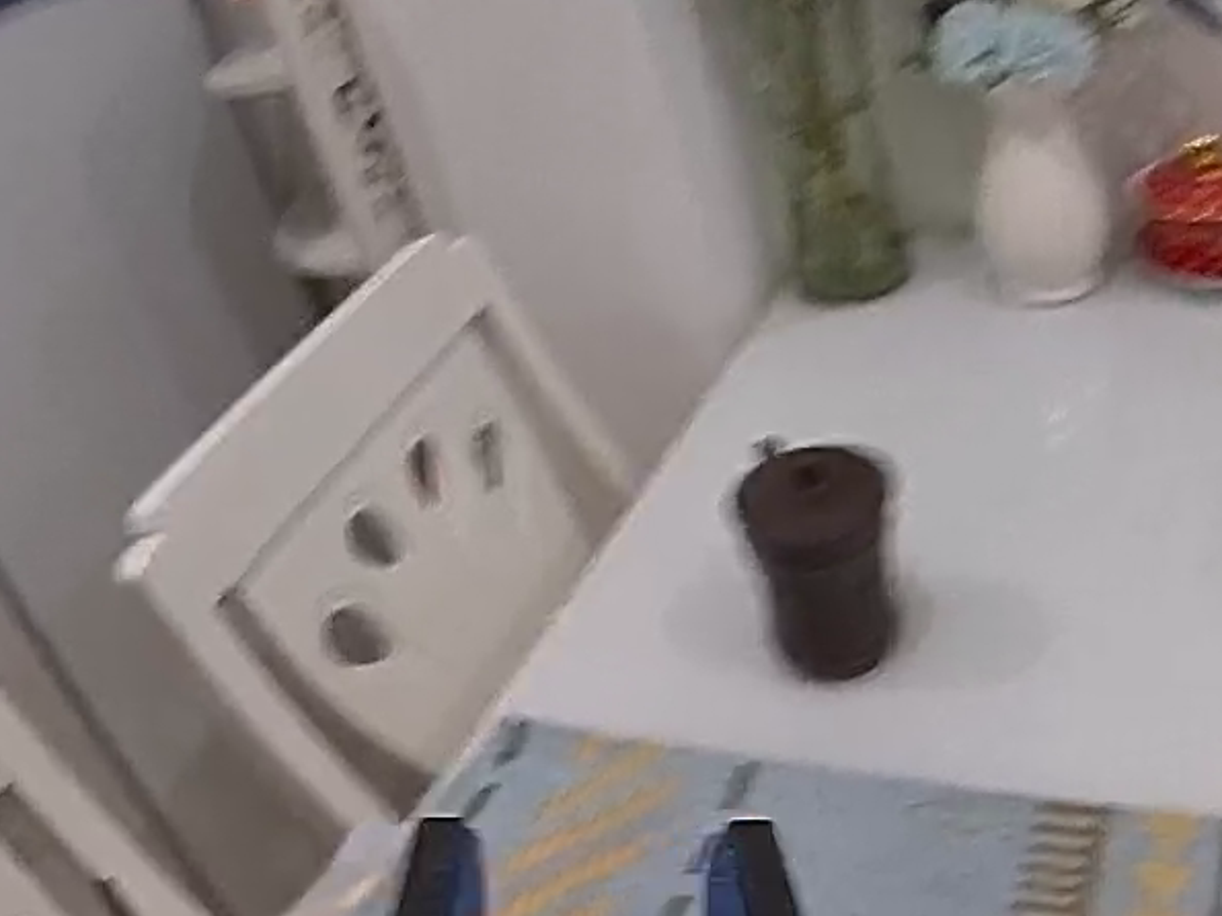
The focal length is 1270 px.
Give me a length estimate for the dark ribbed cup at 822,565.
Answer:
about 11.8 cm
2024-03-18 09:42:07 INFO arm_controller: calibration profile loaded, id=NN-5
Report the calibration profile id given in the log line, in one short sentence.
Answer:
The calibration profile id is NN-5.
Work out how far the dark ribbed cup at 822,565 is from the camera's viewpoint.
Answer:
about 56.5 cm
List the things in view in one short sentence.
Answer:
There is a brown lidded container, a white table, a patterned cloth, a white chair, a green vase, a white vase with light blue flowers, a shiny red item and two gripper fingers.
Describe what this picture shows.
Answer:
A slightly blurry, tilted view shows a dark brown lidded container on a white table, with a white chair to the left, vases at the back and gripper fingers at the bottom edge.
Quick one: is the dark ribbed cup at 822,565 under 8 cm wide?
Answer:
yes
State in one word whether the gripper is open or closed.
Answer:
Open
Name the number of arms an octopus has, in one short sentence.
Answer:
An octopus has eight arms.
